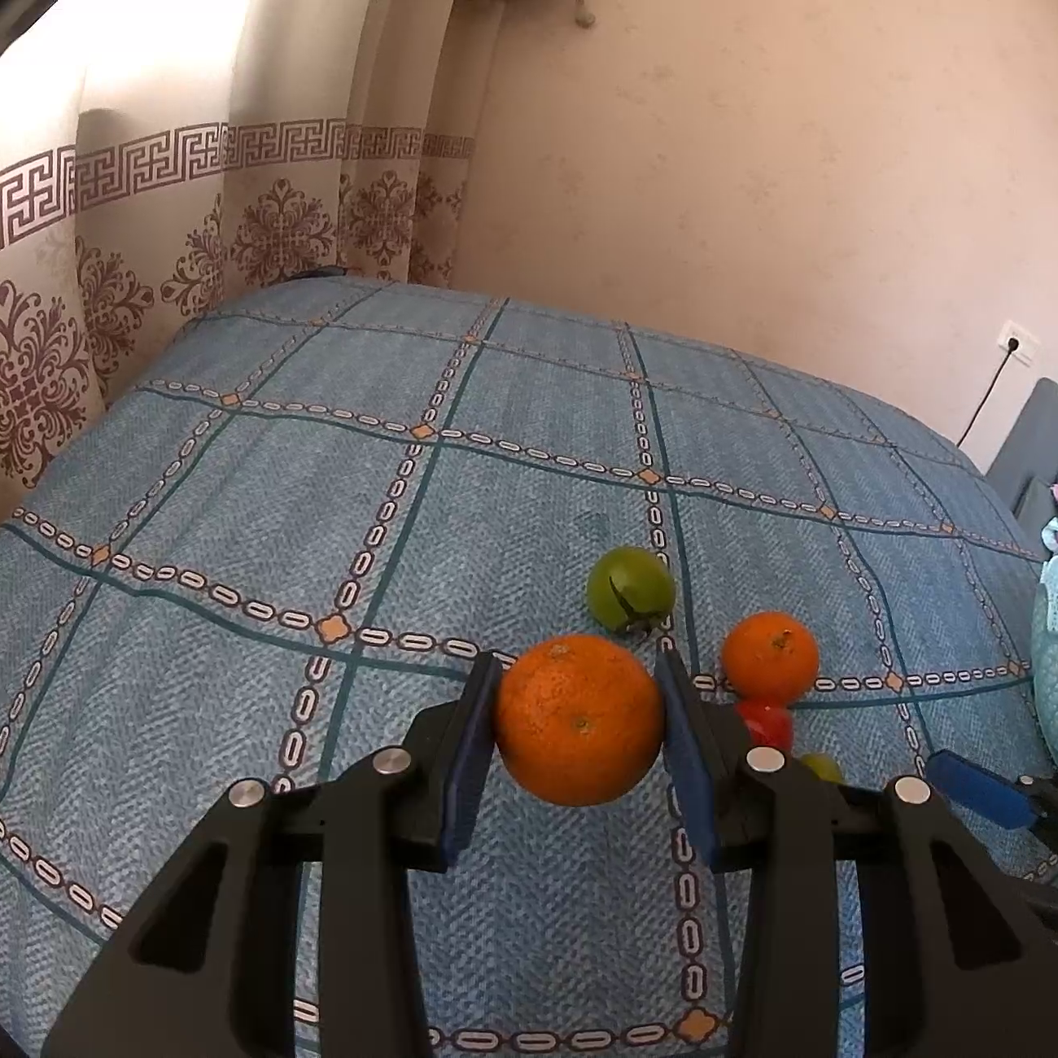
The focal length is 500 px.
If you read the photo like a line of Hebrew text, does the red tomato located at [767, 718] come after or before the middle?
before
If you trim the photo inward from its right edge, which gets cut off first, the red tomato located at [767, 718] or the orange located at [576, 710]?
the red tomato
